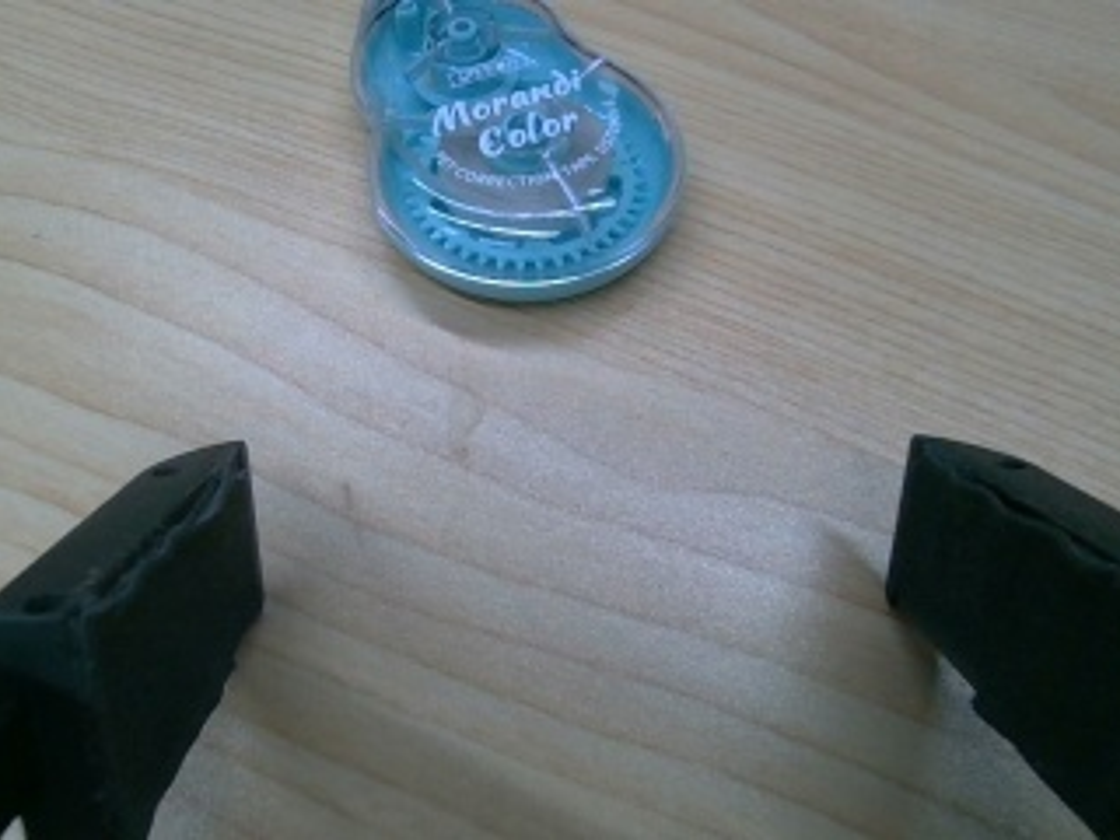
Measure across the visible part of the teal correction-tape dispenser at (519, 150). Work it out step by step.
True size ≈ 5.1 cm
Opposite edges: (376, 150), (677, 150)
Size in the image = 677 - 376 = 301 px
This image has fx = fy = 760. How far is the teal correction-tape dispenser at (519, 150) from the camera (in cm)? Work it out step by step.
Distance = focal length * true size / size in the image = 760 * 5.1 / 301 = 12.9 cm
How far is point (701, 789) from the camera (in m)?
0.089
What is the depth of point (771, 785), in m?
0.089
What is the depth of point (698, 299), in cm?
12.4
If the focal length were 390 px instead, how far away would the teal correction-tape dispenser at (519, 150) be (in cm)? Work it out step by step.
Distance = focal length * true size / size in the image = 390 * 5.1 / 301 = 6.6 cm
